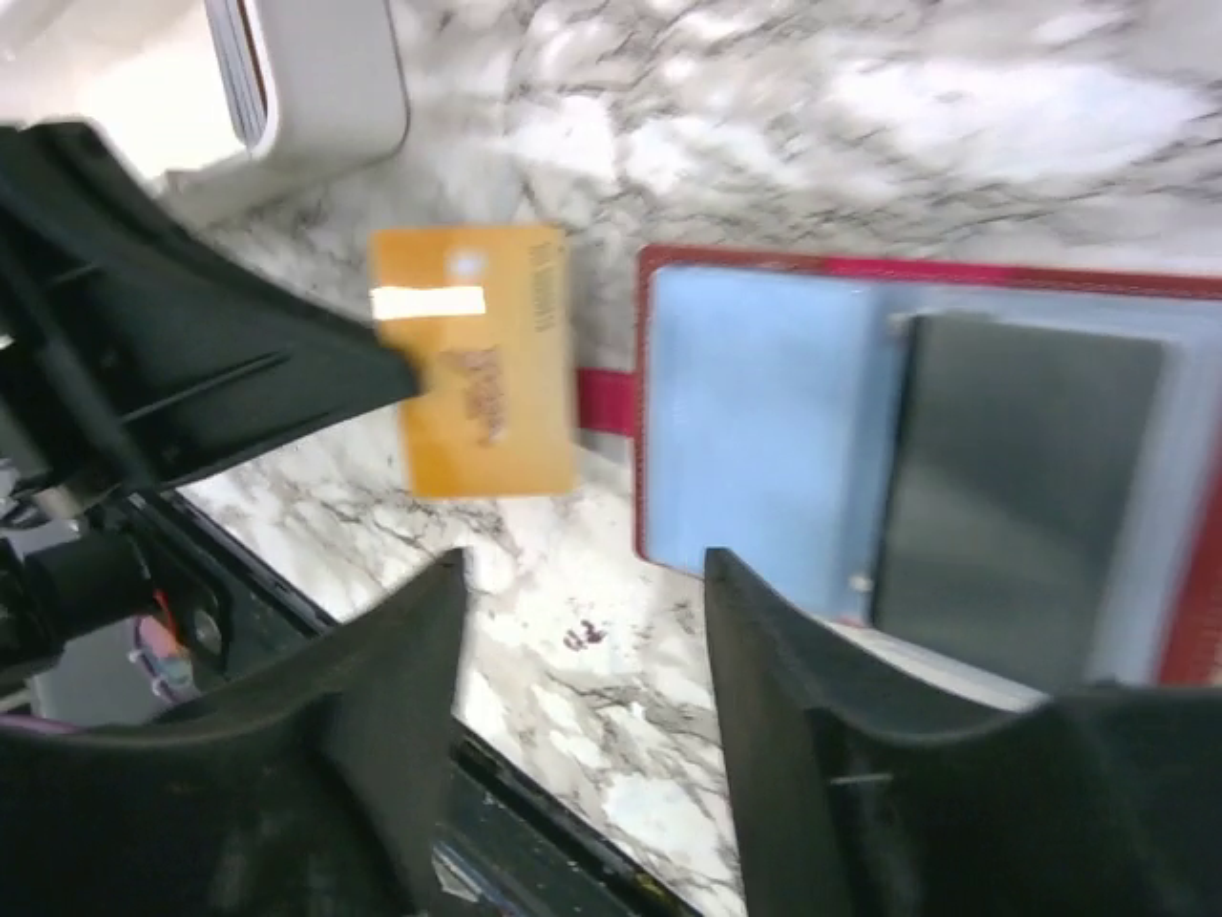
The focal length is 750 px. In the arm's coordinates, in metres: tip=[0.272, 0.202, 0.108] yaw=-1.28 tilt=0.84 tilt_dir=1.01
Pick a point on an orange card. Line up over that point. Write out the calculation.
Orange card: pixel (478, 363)
Going straight down, the gripper lands at: (765, 468)
Gap right in the picture ≈ -0.077 m
Gap up in the picture ≈ 0.028 m
Picture right, in the arm's axes = (cos(yaw), sin(yaw)) = (cos(-1.28), sin(-1.28)) = (0.287, -0.958)
Picture up, in the arm's axes = (-sin(yaw), cos(yaw)) = (0.958, 0.287)
Move = gap right * picture right + gap up * picture up = -0.077 * (0.287, -0.958) + 0.028 * (0.958, 0.287) = (0.005, 0.082) m
New position = tip + move = (0.272, 0.202) + (0.005, 0.082) = (0.277, 0.284) m
Distance to move = sqrt(0.005^2 + 0.082^2) = 0.082 m
Lined up before moving (within 0.02 m)? 0.082 >= 0.02, so no
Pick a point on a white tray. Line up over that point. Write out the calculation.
White tray: pixel (327, 77)
Going straight down, the gripper lands at: (765, 468)
Gap right in the picture ≈ -0.141 m
Gap up in the picture ≈ 0.115 m
Picture right, in the arm's axes = (cos(yaw), sin(yaw)) = (cos(-1.28), sin(-1.28)) = (0.287, -0.958)
Picture up, in the arm's axes = (-sin(yaw), cos(yaw)) = (0.958, 0.287)
Move = gap right * picture right + gap up * picture up = -0.141 * (0.287, -0.958) + 0.115 * (0.958, 0.287) = (0.070, 0.168) m
New position = tip + move = (0.272, 0.202) + (0.070, 0.168) = (0.342, 0.370) m
Distance to move = sqrt(0.070^2 + 0.168^2) = 0.182 m
Lined up before moving (within 0.02 m)? 0.182 >= 0.02, so no
